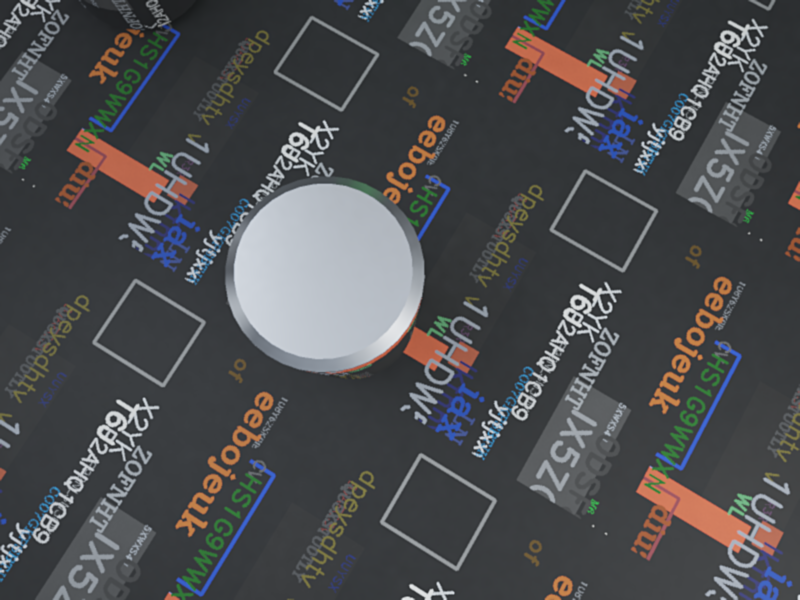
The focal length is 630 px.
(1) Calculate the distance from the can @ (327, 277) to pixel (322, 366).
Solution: 2.9 cm.
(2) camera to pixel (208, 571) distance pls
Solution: 30.7 cm.
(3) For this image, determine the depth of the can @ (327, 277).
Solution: 20.4 cm.
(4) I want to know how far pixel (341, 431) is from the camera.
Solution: 31.7 cm.
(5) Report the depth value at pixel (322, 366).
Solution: 20.2 cm.
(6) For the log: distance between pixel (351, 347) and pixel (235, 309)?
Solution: 4.0 cm.
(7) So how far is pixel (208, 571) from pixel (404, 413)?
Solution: 12.2 cm.
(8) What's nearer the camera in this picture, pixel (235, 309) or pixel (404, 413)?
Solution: Pixel (235, 309).
